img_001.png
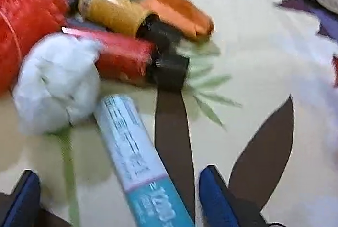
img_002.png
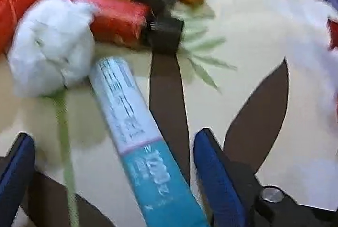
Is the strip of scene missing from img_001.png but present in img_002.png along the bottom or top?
Bottom

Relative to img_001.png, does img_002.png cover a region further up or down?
Down

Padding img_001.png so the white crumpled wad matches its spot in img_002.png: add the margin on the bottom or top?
Bottom

